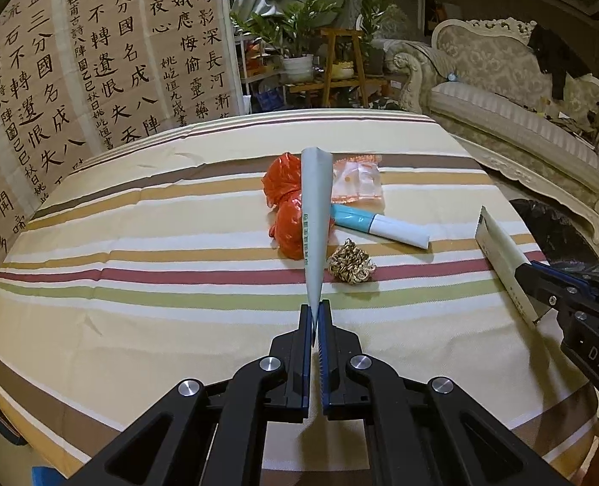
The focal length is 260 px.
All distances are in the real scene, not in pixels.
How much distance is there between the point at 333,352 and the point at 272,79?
153.7 cm

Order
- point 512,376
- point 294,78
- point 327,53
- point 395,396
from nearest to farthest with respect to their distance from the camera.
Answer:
point 395,396 < point 512,376 < point 327,53 < point 294,78

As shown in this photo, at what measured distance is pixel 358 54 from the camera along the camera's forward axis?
1004 millimetres

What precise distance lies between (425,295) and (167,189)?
280 mm

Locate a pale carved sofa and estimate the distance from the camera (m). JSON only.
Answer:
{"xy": [502, 89], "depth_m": 1.225}

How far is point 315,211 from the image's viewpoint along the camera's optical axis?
0.406 feet

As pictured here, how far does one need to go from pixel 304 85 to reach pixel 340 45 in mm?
301

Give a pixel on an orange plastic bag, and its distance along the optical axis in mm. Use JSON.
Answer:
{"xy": [287, 204], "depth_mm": 183}

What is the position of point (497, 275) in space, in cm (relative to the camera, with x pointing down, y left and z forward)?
(2.4, -14.7, 15.2)

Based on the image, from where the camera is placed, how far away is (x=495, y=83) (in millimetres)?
1245

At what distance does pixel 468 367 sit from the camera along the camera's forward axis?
4.53 inches

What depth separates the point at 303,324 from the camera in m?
0.102

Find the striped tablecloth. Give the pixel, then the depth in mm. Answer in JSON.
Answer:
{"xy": [140, 302], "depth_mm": 168}

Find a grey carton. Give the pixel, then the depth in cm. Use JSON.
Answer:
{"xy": [317, 213], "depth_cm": 12.4}

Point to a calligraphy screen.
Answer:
[97,68]

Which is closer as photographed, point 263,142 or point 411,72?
point 263,142

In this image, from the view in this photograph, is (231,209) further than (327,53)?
No

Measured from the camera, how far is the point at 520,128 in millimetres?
941

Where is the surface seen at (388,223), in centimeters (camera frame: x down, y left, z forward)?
(-1.5, -6.7, 18.8)

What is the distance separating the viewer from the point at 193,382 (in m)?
0.067

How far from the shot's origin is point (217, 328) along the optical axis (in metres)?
0.152

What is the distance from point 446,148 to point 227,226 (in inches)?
11.33

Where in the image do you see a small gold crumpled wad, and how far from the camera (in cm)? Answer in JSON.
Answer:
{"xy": [348, 265], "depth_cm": 16.3}
